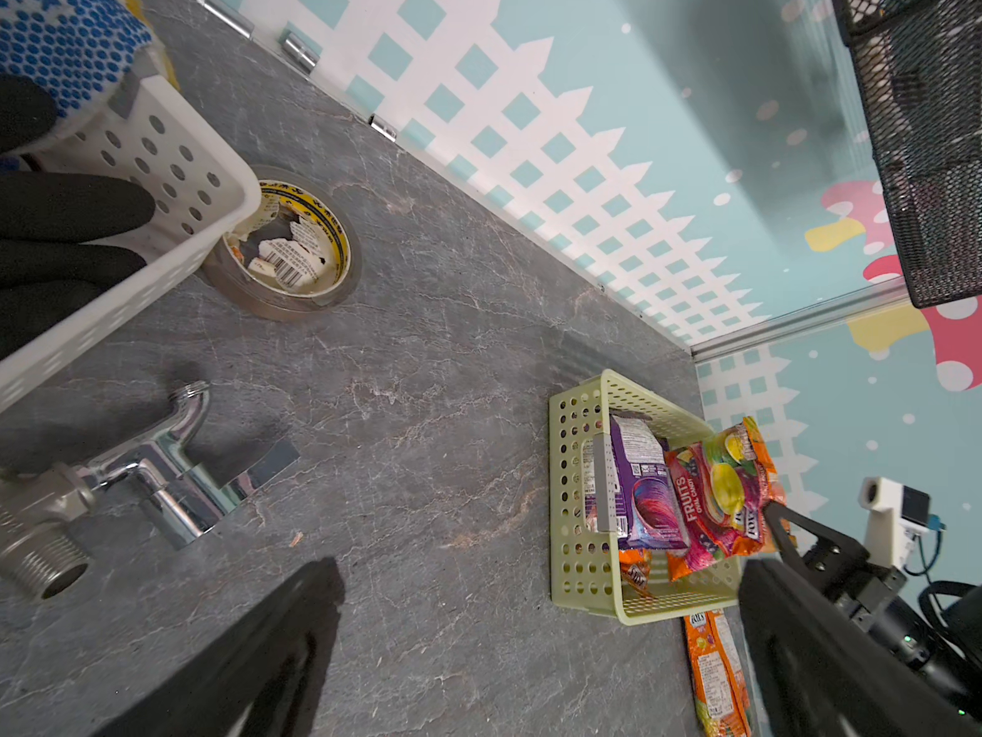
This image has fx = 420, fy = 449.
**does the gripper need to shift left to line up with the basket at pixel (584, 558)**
No

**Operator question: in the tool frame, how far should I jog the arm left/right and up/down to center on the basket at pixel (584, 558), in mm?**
Right 46 millimeters, down 239 millimeters

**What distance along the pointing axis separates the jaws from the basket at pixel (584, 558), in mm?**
Approximately 195 millimeters

